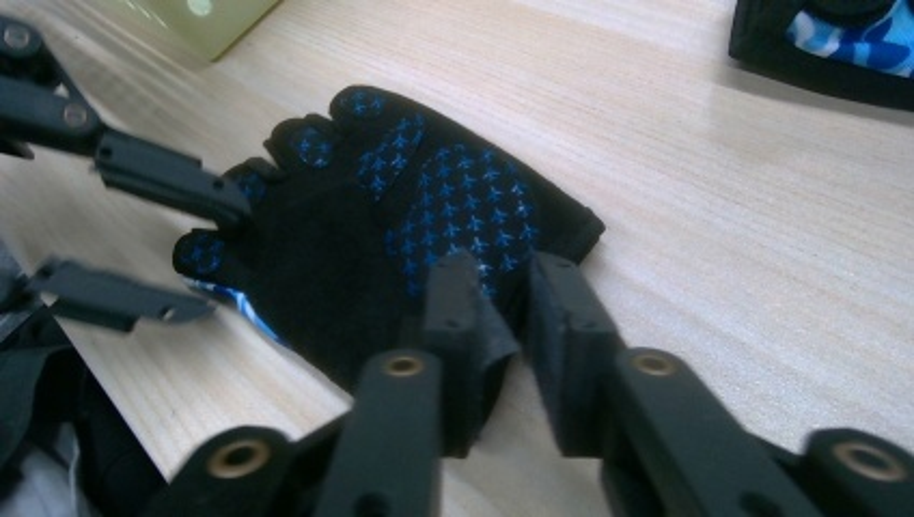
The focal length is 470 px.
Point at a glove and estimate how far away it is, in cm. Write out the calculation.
Pixel: (389, 190)
Endpoints: (306, 357), (463, 130)
Span in pixels = sqrt((463 - 306)^2 + (357 - 130)^2) = 276 px
Real span: about 7.8 cm
Depth = focal length * real span / span in pixels = 470 * 7.8 / 276 = 13.3 cm
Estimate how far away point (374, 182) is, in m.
0.145
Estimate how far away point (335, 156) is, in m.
0.157
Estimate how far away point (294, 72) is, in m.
0.193
